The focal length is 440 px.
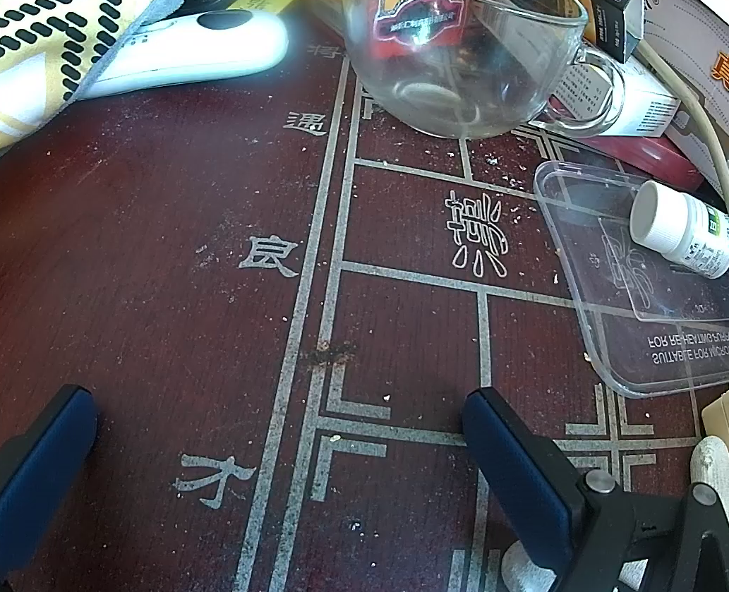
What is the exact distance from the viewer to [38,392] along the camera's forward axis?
0.103 metres

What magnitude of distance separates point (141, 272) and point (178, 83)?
10.6cm

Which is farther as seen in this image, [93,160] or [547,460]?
[93,160]

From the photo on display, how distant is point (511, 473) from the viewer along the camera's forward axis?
90 mm

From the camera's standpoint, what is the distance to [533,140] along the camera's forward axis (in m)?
0.207

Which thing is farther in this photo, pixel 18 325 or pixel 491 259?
pixel 491 259

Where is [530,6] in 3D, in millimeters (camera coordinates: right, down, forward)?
(90, -137, 167)

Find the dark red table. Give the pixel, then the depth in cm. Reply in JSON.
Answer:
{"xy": [158, 249], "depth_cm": 13.8}

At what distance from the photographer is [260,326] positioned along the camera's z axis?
0.427 ft

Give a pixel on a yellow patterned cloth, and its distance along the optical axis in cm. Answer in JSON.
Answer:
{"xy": [16, 58], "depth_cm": 11.6}

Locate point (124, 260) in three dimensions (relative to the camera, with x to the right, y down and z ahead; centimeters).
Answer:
(-8.2, -1.2, 13.3)

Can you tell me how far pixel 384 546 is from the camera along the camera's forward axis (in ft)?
0.333

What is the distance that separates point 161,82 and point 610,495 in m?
0.228

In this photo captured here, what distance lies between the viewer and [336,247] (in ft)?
0.495

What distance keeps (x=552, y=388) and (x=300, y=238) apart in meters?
0.102

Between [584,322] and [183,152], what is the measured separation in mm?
177

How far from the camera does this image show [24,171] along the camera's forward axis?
14.6 cm

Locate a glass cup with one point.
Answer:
(461, 31)

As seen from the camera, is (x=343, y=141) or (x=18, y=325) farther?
(x=343, y=141)

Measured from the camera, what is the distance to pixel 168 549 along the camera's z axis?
3.55 inches
